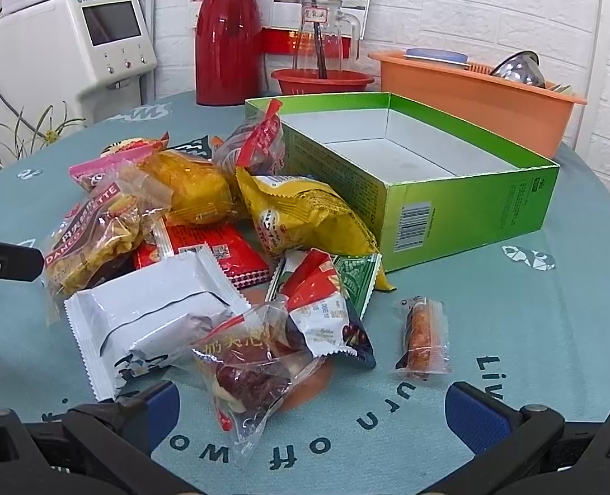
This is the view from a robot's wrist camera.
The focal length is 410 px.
Along the viewing direction, how far away is the point at [430, 386]?
The depth is 0.205 m.
How far is the point at [440, 282] from where the picture was taken?
That's 0.287 m.
The point at [464, 105] to the point at [440, 282], how far?
Around 0.339 m.
How far is the point at [256, 53] from me, looking through this camera?
Close to 0.752 m.
Estimate the real-world distance between the point at [54, 359] and the point at [430, 386].
roughly 0.217 m
please estimate depth for the point at [54, 359]
The depth is 0.210 m.
Kindly provide the distance between the point at [256, 53] and the point at [150, 14].
Looks like 0.341 m.
I'd like the distance from the camera to the point at [150, 14].
I'd estimate 0.839 m.
